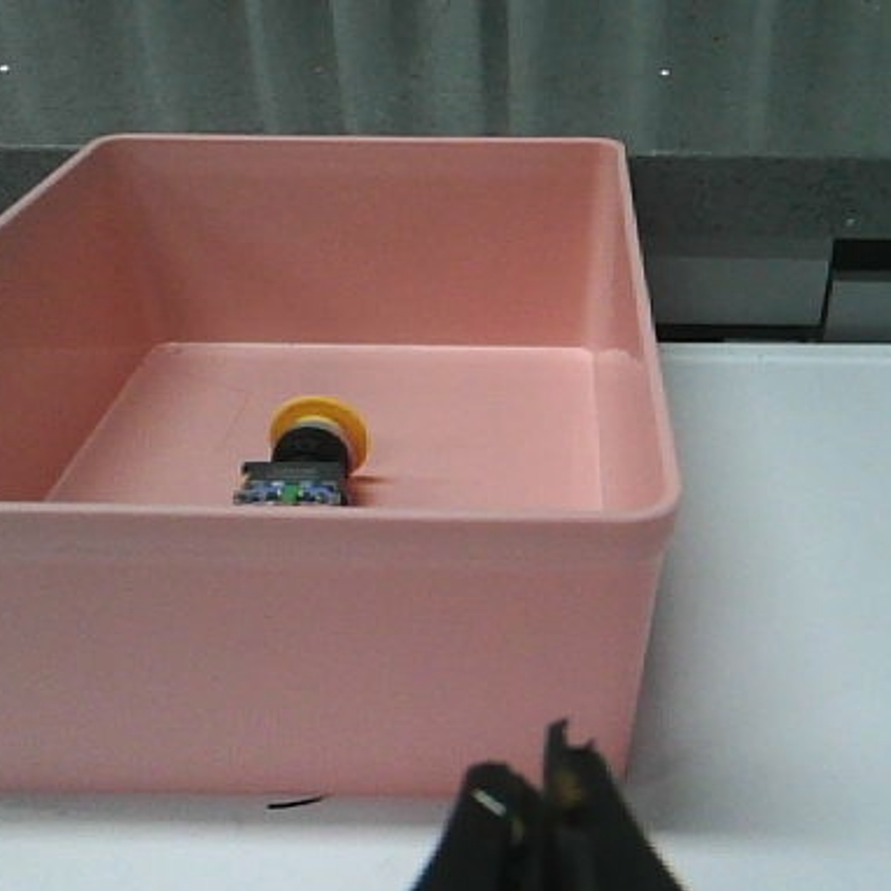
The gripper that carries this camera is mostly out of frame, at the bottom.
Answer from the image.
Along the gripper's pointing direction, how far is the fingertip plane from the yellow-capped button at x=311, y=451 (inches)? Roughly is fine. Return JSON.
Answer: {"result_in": 12}
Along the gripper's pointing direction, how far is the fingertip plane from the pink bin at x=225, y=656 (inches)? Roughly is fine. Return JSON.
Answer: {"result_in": 6}
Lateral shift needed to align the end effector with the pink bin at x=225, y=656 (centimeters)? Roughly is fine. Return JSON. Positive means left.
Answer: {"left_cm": 8}
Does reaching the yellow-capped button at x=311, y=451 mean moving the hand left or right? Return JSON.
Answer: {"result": "left"}
